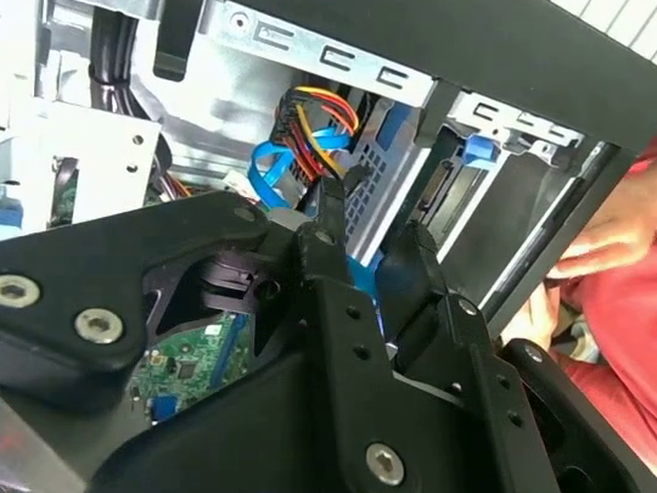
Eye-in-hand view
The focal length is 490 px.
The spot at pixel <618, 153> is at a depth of 9 inches.
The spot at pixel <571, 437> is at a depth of 4 inches.
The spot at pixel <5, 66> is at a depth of 5 inches.
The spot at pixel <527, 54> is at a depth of 7 inches.
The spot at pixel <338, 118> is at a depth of 10 inches.
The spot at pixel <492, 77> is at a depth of 7 inches.
